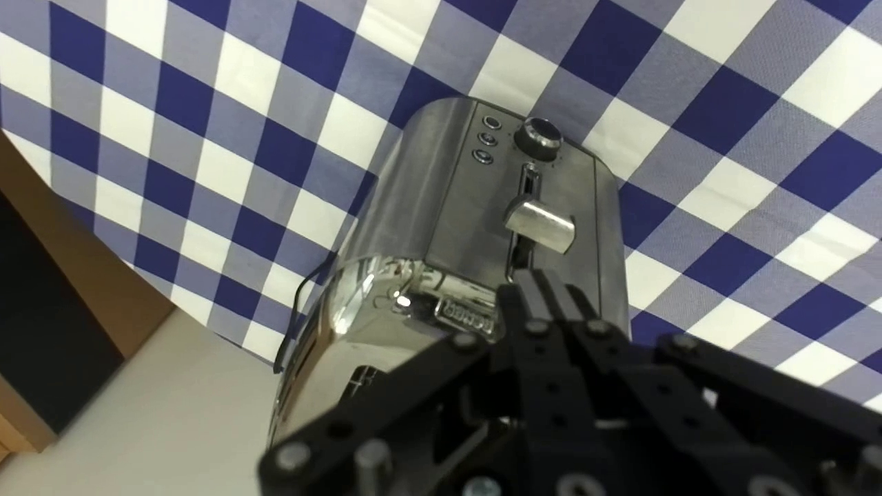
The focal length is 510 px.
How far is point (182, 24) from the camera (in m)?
0.340
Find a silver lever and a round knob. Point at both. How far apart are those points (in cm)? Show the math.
Silver lever: pixel (540, 225), depth ≈ 21.5 cm
Round knob: pixel (539, 139), depth ≈ 28.4 cm
Offset in the image plane ≈ 5.3 cm
Depth offset = 28.4 - 21.5 = 6.9 cm
Straight-line distance = √(offset in the image plane² + depth offset²) = √(5.3² + 6.9²) = 8.7 cm
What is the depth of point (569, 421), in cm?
8.9
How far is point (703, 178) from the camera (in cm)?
33.1
